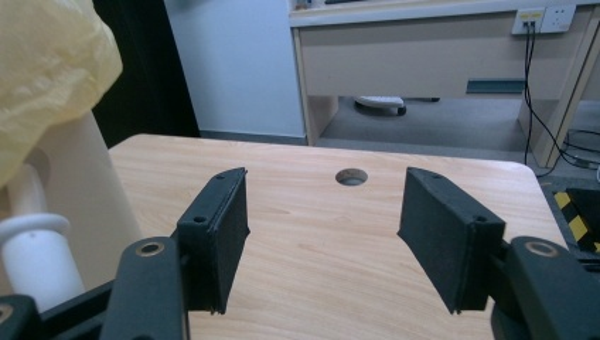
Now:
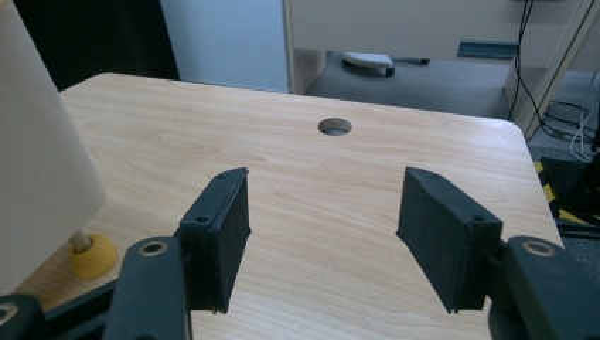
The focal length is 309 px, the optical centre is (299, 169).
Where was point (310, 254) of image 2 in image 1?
[336, 306]
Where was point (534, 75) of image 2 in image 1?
[546, 107]
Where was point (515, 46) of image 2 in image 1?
[523, 81]
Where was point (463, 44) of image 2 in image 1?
[471, 82]
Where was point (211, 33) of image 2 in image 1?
[230, 86]
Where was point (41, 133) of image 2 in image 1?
[105, 210]
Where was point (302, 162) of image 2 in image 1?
[322, 213]
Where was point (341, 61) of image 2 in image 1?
[353, 104]
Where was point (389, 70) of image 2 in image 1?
[401, 109]
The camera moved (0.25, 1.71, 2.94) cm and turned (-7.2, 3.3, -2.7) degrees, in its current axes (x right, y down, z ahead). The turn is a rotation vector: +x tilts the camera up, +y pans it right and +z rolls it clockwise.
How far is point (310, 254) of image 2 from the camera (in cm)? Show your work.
In image 1: (336, 306)
Lens distortion: small
With the camera's turn undone = (336, 306) rotated by (7.2, -3.3, 2.7) degrees = (311, 262)
Shift in y = 262 - 254 = 8 px, too small to triangulate
Depth by eye ≈ 28.1 cm
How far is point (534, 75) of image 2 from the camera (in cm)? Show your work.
In image 1: (546, 107)
Lens distortion: small
With the camera's turn undone = (546, 107) rotated by (7.2, -3.3, 2.7) degrees = (528, 80)
Shift in x = 528 - 534 = -6 px, too small to triangulate
Depth by eye ≈ 127.7 cm
